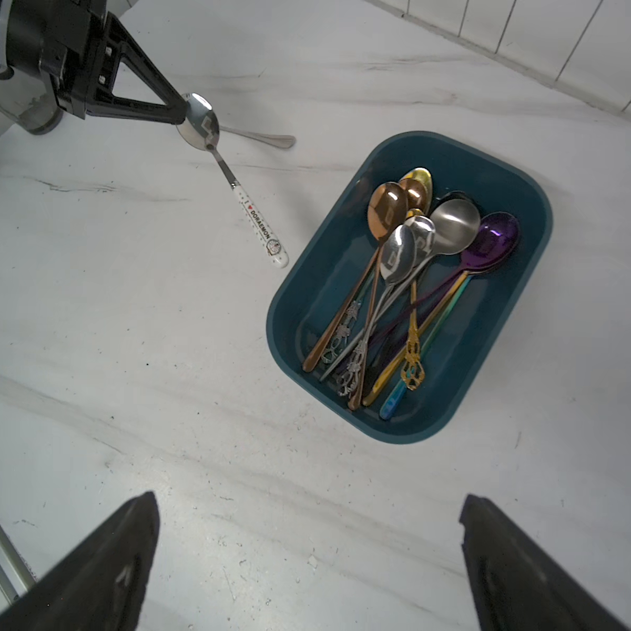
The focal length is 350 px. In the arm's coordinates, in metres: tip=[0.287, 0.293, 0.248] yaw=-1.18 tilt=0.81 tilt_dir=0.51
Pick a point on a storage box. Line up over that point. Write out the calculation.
Storage box: pixel (280, 323)
Spot straight below the gripper: (341, 469)
Error right in the image: about -0.050 m
Error up in the image: about 0.112 m
Image right, in the arm's axes = (cos(yaw), sin(yaw)) = (cos(-1.18), sin(-1.18)) = (0.381, -0.925)
Image up, in the arm's axes = (-sin(yaw), cos(yaw)) = (0.925, 0.381)
Move = error right * image right + error up * image up = -0.050 * (0.381, -0.925) + 0.112 * (0.925, 0.381) = (0.085, 0.089) m
Target = tip + move = (0.287, 0.293) + (0.085, 0.089) = (0.372, 0.382) m
Length of the move = sqrt(0.085^2 + 0.089^2) = 0.123 m
Lined up before moving (within 0.02 m)? 0.123 >= 0.02, so no
